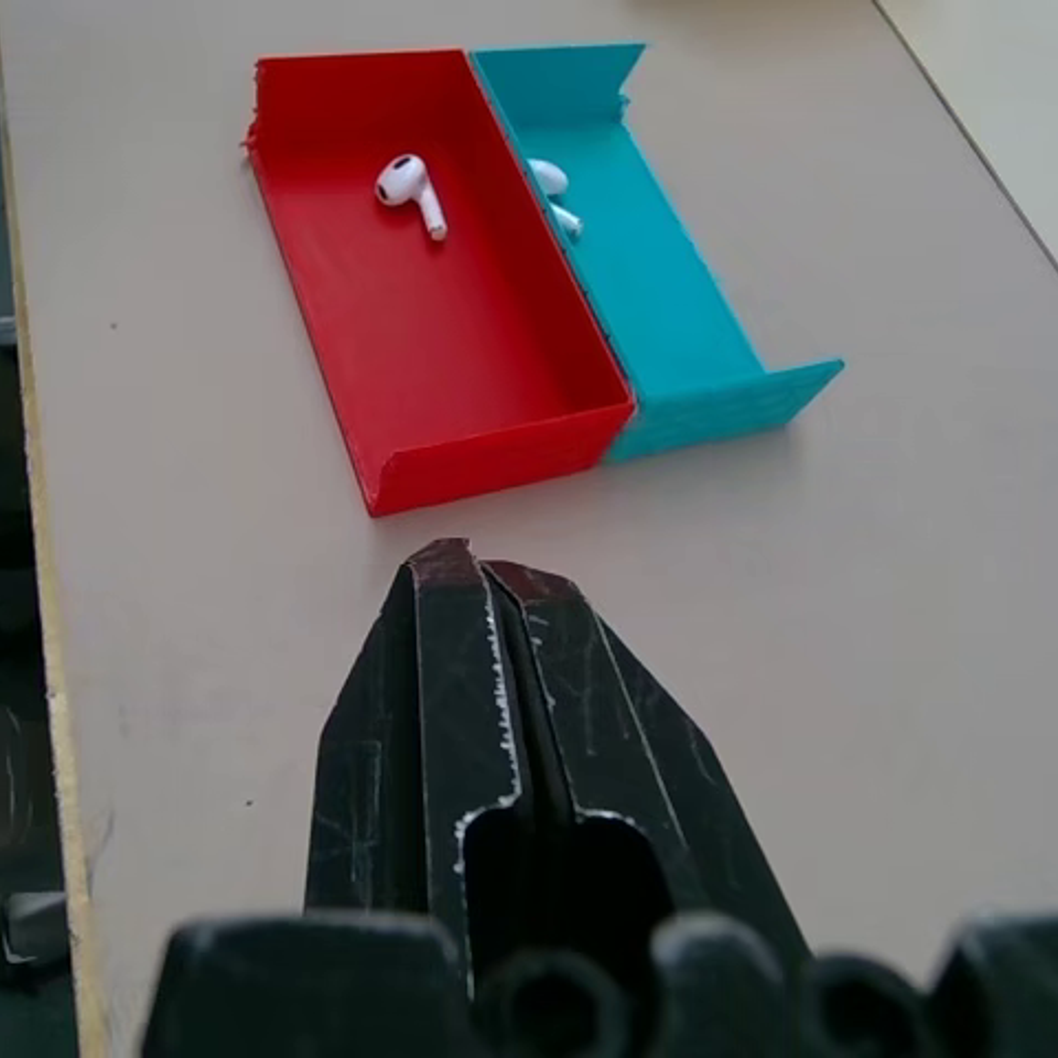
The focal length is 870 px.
i wonder if the red tray at (470,373) is wider than 50 mm
Answer in JSON.
Answer:
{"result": true}
Depth of the red tray at (470,373) from the viewer (mm)? Answer in JSON.
Answer:
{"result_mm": 268}
Find the distance between the blue tray at (717,362) and the camera. Use mm. Answer in JSON.
Answer:
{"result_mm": 291}
